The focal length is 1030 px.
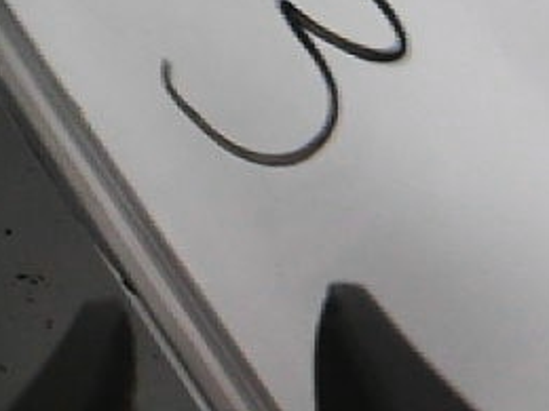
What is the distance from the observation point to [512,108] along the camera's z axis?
9.79 inches

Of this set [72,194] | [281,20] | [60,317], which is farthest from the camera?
[60,317]

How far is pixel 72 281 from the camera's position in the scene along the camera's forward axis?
1178 mm

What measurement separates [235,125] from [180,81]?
2.4 cm

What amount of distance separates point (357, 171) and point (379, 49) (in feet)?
0.112

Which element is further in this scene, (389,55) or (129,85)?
(129,85)

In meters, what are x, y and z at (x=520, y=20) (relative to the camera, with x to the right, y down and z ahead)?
(0.058, -0.044, 0.242)

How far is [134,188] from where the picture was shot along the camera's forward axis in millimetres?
328

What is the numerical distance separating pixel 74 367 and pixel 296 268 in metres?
0.204

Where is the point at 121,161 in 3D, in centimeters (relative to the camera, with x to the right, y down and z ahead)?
(-4.9, -1.4, 32.9)

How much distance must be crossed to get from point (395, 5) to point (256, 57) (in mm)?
47

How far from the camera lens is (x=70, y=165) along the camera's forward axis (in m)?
0.335

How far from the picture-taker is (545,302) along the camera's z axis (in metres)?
0.255

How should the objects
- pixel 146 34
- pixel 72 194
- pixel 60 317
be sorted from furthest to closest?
pixel 60 317 → pixel 72 194 → pixel 146 34

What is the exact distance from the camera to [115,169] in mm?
331

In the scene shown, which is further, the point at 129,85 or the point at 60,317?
the point at 60,317

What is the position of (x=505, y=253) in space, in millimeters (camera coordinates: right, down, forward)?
(56, 11, 259)

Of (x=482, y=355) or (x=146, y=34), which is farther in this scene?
(x=146, y=34)

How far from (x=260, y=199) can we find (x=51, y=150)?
80mm

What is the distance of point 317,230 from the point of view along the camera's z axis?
291mm

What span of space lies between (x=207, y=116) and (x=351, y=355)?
0.212 m

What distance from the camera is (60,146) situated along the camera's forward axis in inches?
13.25

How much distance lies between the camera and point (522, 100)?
0.247 m
